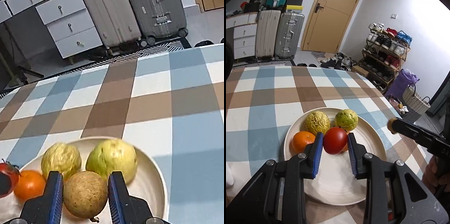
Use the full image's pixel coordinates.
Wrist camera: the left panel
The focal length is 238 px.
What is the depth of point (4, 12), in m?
1.62
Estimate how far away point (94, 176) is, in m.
0.12
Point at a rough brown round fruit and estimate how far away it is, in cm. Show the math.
Location: (86, 193)
Edges: (84, 219), (86, 170)
Span in pixels = √((86 - 84)² + (219 - 170)²) = 49 px
Actual span ≈ 2.6 cm
Distance from the camera = focal length × actual span / span in pixels = 238 × 2.6 / 49 = 12.6 cm
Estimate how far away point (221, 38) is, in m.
1.31
